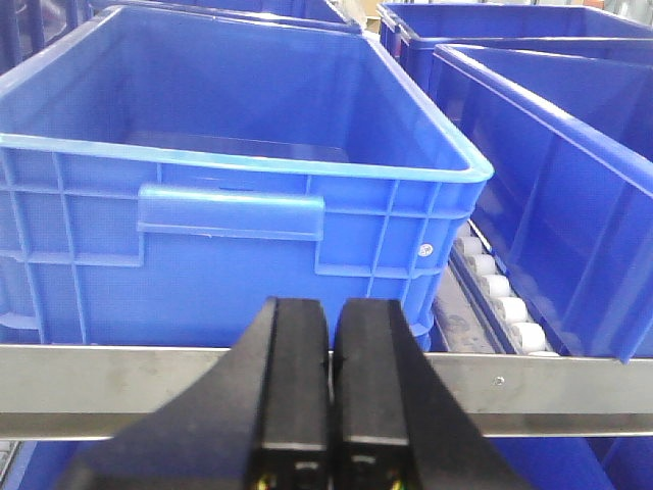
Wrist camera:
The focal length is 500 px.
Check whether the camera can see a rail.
yes

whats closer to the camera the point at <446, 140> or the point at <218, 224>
The point at <218, 224> is closer.

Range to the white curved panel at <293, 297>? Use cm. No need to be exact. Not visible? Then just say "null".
null

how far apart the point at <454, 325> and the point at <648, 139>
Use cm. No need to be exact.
Roughly 54 cm in a straight line.

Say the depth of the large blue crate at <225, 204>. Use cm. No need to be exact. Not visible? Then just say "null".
28 cm, roughly.

